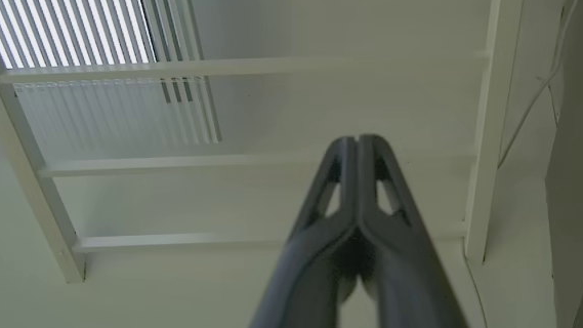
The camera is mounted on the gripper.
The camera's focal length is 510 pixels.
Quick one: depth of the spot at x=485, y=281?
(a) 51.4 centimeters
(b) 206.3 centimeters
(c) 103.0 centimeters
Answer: (c)
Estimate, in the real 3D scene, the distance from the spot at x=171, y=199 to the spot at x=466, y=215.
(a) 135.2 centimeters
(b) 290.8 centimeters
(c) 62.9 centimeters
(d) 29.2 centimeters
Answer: (c)
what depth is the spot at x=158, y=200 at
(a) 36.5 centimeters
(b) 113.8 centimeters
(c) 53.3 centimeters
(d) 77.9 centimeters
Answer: (b)
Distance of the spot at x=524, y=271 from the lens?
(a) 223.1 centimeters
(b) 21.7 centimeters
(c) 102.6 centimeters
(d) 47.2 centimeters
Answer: (c)
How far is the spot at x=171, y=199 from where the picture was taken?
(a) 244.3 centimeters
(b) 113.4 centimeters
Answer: (b)
